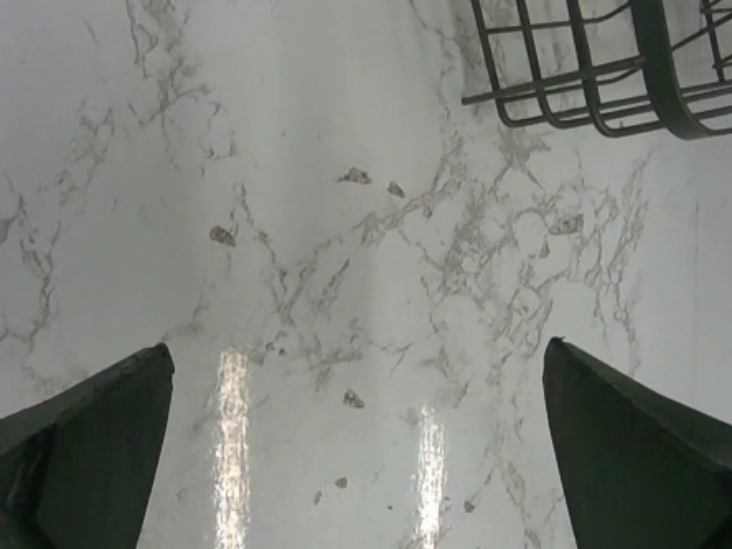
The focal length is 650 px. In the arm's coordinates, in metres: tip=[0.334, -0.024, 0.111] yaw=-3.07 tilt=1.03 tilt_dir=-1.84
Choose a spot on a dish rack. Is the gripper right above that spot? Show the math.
Dish rack: at (640, 5)
Spot straight below the gripper: (223, 345)
Error right in the picture ≈ 0.089 m
Error up in the picture ≈ 0.101 m
Picture right, in the arm's axes = (cos(yaw), sin(yaw)) = (cos(-3.07), sin(-3.07)) = (-0.997, -0.072)
Picture up, in the arm's axes = (-sin(yaw), cos(yaw)) = (0.072, -0.997)
Move = error right × picture right + error up × picture up = 0.089 × (-0.997, -0.072) + 0.101 × (0.072, -0.997) = (-0.081, -0.107) m
Goal = tip + move = (0.334, -0.024) + (-0.081, -0.107) = (0.253, -0.131) m
Length of the move = √((-0.081)² + (-0.107)²) = 0.134 m
Lined up (within 0.02 m)? 0.134 ≥ 0.02, so no
